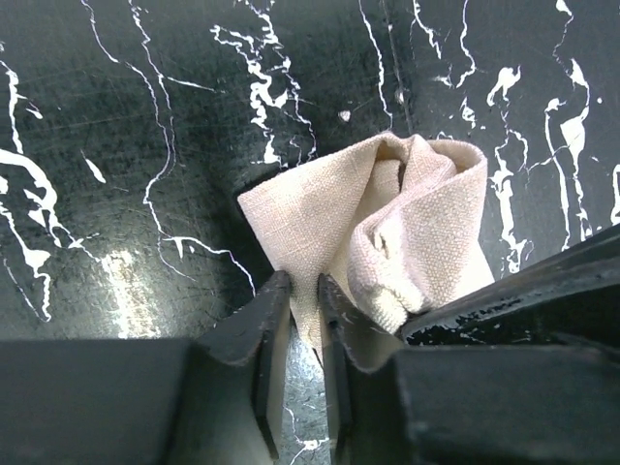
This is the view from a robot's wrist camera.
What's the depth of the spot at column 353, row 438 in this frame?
6.6 centimetres
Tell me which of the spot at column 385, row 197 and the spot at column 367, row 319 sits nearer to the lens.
the spot at column 367, row 319
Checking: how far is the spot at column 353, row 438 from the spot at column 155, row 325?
11.2 centimetres
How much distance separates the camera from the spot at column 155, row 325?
15.3 centimetres
